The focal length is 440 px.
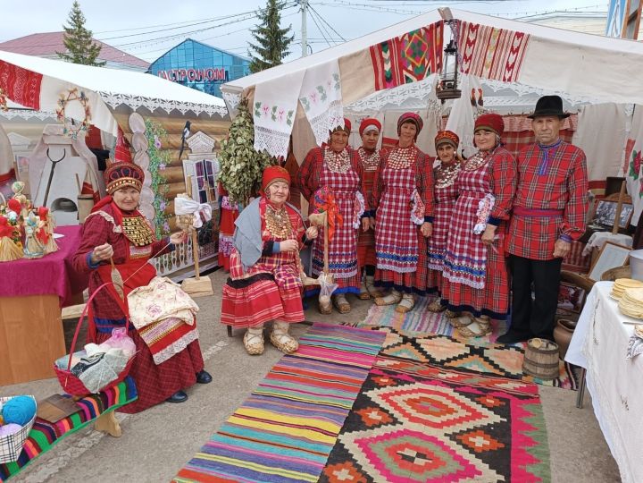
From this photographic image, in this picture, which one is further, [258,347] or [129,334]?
[258,347]

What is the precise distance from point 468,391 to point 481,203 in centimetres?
158

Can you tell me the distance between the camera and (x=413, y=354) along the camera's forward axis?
376 cm

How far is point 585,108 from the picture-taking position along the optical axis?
18.3 feet

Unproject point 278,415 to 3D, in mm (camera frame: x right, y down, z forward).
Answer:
(-281, 1125, 2867)

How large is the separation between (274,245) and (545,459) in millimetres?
2366

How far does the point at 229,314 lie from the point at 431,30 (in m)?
2.80

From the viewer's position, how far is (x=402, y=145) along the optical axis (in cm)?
441

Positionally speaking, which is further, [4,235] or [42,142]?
[42,142]

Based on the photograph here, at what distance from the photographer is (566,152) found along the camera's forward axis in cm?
342

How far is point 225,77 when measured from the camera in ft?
87.2

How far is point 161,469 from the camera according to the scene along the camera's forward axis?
94.7 inches

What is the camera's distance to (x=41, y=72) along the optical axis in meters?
4.59

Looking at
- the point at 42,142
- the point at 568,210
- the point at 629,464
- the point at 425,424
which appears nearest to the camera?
the point at 629,464

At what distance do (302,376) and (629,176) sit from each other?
14.1 feet

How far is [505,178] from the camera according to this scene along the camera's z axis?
12.0 feet

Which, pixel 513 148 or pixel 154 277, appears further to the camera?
pixel 513 148

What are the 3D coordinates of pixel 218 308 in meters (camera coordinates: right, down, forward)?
(-1.12, 0.72, 4.80)

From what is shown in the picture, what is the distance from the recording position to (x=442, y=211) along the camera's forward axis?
172 inches

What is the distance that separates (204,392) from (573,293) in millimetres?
3771

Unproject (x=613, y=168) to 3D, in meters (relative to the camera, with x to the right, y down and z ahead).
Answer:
(3.72, -0.93, 5.63)

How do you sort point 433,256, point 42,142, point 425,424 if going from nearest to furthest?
point 425,424, point 433,256, point 42,142

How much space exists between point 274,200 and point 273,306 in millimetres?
880
